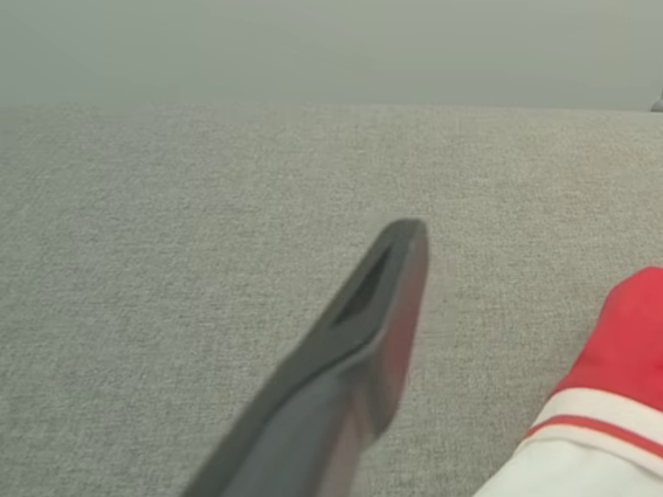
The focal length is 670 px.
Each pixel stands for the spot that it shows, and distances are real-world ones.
pixel [260, 185] to pixel [332, 40] straight line: 42.8 centimetres
range to pixel [95, 445]: 25.5 centimetres
range pixel [286, 163] to pixel [286, 56]: 41.2 centimetres
measured depth of pixel [255, 175]: 38.5 centimetres
pixel [554, 85] or pixel [286, 163] in front: pixel [286, 163]
distance between pixel [255, 175] and pixel [95, 445]: 17.1 centimetres
far object pixel [286, 56] vs pixel [260, 185]: pixel [286, 56]
estimated depth of pixel [332, 40]: 75.3 centimetres
